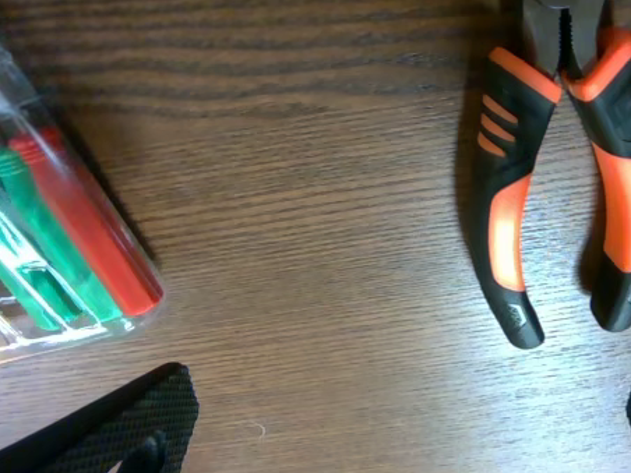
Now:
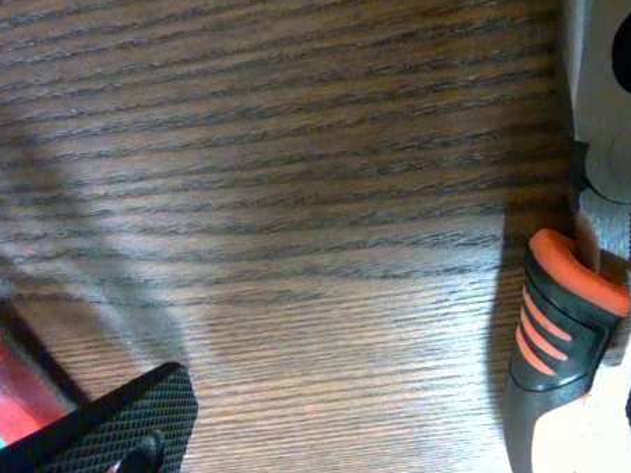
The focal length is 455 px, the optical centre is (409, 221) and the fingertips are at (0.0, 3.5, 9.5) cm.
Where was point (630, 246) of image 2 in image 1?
[559, 50]
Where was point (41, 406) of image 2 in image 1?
[93, 196]
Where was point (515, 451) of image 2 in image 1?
[476, 245]
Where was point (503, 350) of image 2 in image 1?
[466, 165]
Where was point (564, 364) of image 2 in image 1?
[513, 146]
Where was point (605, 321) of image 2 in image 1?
[542, 108]
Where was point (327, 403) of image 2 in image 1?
[326, 215]
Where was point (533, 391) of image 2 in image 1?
[490, 175]
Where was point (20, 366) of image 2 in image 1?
[78, 164]
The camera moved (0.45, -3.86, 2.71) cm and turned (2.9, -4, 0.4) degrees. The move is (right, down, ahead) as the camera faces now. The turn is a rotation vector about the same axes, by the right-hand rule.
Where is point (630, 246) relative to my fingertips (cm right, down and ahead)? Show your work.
Match in image 1: (559, 50)
Lens distortion: small
Without the rotation = (559, 50) rotated by (-2.9, 4, -0.4) degrees = (591, 71)
Shift in y = 71 - 246 = -175 px
Pixels from centre = 71 - 221 = -150 px
Depth = (focal length · move down - pixels from centre · move ahead) / shift = (455 · (-3.86) - (-150) · 2.71) / (-175) = (-1756.3 - (-406.5)) / (-175) = -1349.8 / (-175) = 7.7 cm
Right of the camera = (x - centre x) · depth / focal length = (630 - 409) · 7.7 / 455 = 3.7 cm
Down from the camera = (y - centre y) · depth / focal length = (246 - 221) · 7.7 / 455 = 0.4 cm
From the fingertips = (right, down, depth) - fingertips = (3.7, 0.4, 7.7) - (0.0, 3.5, 9.5) = (3.7, -3.1, -1.8) cm
Would closing now pinch that exact spot? no
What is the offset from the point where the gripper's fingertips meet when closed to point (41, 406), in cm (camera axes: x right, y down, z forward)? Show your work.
Match in image 1: (93, 196)
Lens distortion: small
Without the rotation = (93, 196) rotated by (-2.9, 4, -0.4) degrees = (138, 222)
Shift in y = 222 - 406 = -184 px
Pixels from centre = 222 - 221 = 1 px
Depth = (focal length · move down - pixels from centre · move ahead) / shift = (455 · (-3.86) - 1 · 2.71) / (-184) = (-1756.3 - 2.71) / (-184) = -1759.01 / (-184) = 9.6 cm
Right of the camera ≈ -7.9 cm
Down from the camera ≈ 4.0 cm
From the fingertips = (right, down, depth) - fingertips = (-7.9, 4.0, 9.6) - (0.0, 3.5, 9.5) = (-7.9, 0.5, 0.1) cm
Would closing now pinch that exact spot? no
